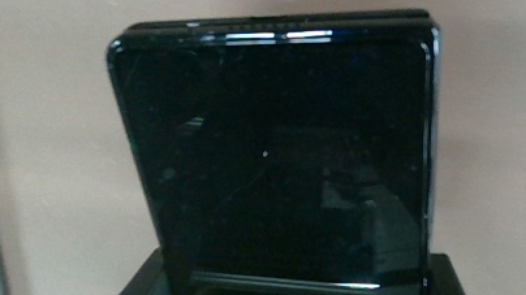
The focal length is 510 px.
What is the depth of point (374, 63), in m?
0.107
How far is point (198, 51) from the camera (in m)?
0.108
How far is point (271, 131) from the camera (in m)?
0.116
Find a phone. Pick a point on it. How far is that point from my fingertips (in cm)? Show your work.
Where the fingertips would meet: at (306, 270), depth ~ 16.4 cm
Phone: at (281, 130), depth ~ 11.5 cm
Forward = object depth - fingertip depth = 11.5 - 16.4 = -4.9 cm
Right of the fingertips ~ -0.2 cm
Down from the fingertips ~ -5.0 cm
Distance = sqrt(forward**2 + right**2 + down**2) = sqrt((-4.9)**2 + (-0.2)**2 + (-5.0)**2) = 7.0 cm
